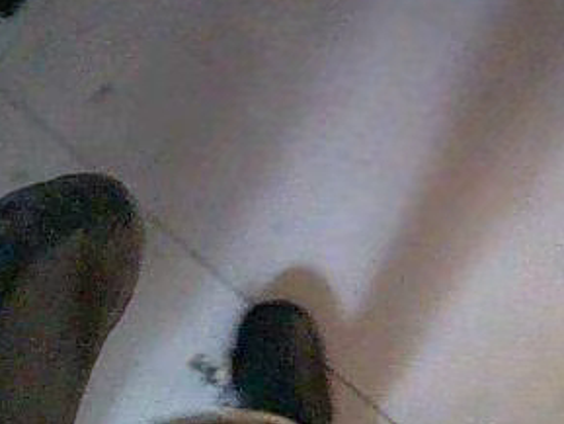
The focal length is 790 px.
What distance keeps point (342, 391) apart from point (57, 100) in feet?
1.08

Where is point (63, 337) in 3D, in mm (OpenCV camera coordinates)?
(-23, 13, 85)

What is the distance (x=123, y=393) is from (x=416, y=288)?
24.9 centimetres

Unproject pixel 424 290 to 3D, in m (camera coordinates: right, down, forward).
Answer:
(0.113, 0.060, 0.624)

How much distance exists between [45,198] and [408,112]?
553 millimetres

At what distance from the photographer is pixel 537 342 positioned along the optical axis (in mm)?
615

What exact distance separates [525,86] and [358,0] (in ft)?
0.50

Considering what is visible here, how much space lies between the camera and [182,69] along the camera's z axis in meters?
0.64

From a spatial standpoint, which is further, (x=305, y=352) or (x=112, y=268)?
(x=305, y=352)

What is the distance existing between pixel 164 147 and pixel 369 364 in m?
0.24

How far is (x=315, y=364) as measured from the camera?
0.61m

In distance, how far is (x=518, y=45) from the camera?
0.61 m

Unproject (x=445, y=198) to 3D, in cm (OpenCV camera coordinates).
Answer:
(13.0, -1.1, 62.0)

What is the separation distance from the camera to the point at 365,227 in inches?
24.74

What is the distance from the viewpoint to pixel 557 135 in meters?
0.61

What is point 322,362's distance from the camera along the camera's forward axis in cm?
62.6

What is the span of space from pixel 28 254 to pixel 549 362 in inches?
23.43

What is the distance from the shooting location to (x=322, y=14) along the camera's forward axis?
2.060ft

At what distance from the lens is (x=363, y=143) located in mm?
627

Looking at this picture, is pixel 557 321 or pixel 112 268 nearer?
pixel 112 268
